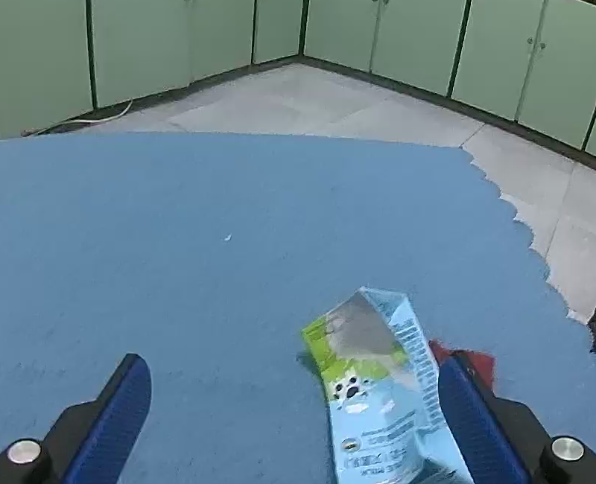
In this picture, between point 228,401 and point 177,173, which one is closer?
point 228,401

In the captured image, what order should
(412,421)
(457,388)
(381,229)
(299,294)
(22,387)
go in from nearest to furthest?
1. (457,388)
2. (412,421)
3. (22,387)
4. (299,294)
5. (381,229)

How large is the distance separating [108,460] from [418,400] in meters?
0.144

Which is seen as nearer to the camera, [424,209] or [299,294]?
[299,294]

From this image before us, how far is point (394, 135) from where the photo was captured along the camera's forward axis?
5.914ft

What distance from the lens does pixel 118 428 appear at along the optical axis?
0.281ft

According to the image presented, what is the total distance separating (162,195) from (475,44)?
6.650ft

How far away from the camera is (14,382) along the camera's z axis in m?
0.203

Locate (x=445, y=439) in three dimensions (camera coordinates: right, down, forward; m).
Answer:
(0.057, 0.076, 0.158)

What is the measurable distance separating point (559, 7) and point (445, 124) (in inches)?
31.06

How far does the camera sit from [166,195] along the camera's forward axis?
0.361 m

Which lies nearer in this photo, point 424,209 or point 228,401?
point 228,401

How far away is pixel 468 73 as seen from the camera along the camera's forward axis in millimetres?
1997

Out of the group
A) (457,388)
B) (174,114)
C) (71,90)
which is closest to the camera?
(457,388)

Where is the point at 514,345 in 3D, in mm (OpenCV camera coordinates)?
(135, 65, 257)

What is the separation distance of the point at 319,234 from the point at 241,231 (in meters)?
0.057

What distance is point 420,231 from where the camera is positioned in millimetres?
346

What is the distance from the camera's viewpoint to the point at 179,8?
1709 millimetres

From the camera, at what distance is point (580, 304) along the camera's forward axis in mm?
1060

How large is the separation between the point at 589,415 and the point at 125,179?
1.282 feet

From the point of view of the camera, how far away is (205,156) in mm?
419

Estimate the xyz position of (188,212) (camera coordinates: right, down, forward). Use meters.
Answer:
(-0.085, -0.023, 0.345)

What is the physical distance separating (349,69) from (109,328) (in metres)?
2.411
